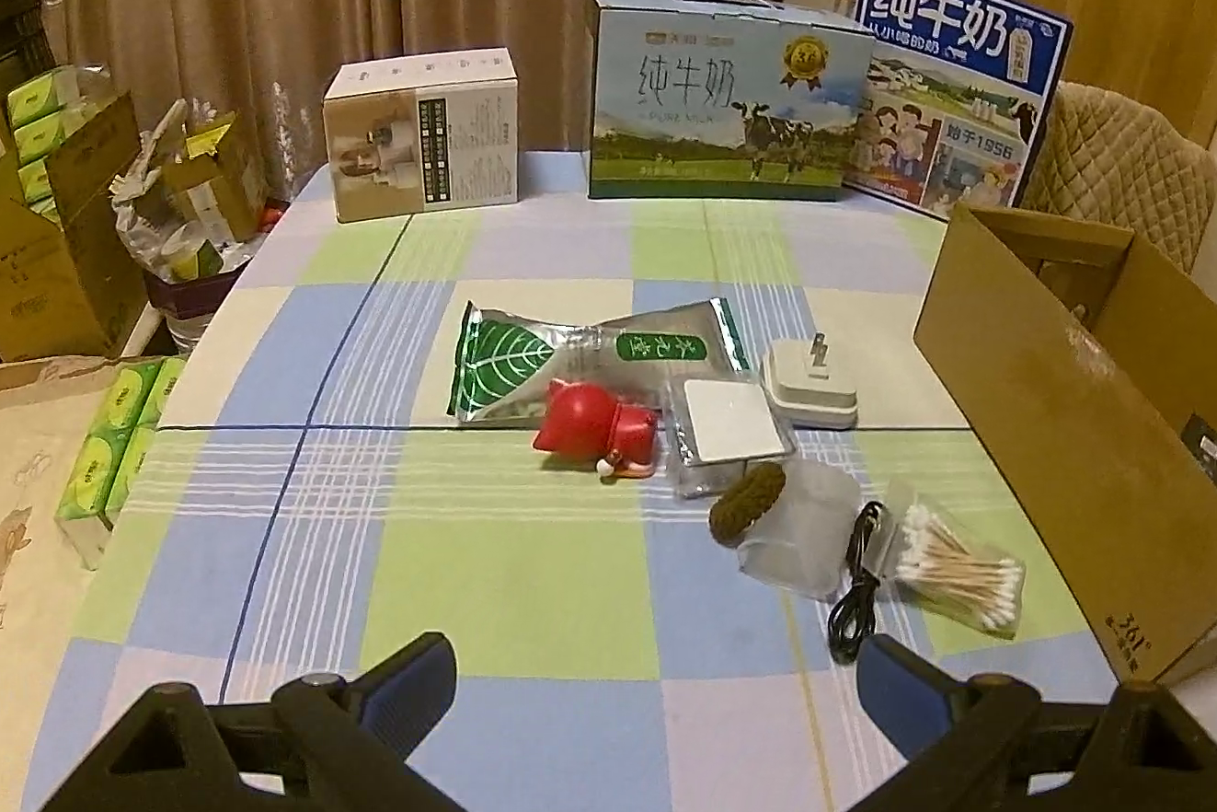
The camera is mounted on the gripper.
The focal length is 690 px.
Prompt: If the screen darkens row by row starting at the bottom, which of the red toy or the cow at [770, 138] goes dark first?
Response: The red toy.

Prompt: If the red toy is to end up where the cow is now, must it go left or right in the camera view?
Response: Right.

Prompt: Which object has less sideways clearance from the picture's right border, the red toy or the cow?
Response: The cow.

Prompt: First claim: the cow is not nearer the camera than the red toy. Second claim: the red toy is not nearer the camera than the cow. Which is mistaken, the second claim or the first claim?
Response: The second claim.

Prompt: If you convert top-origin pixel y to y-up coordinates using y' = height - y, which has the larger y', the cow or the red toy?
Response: The cow.

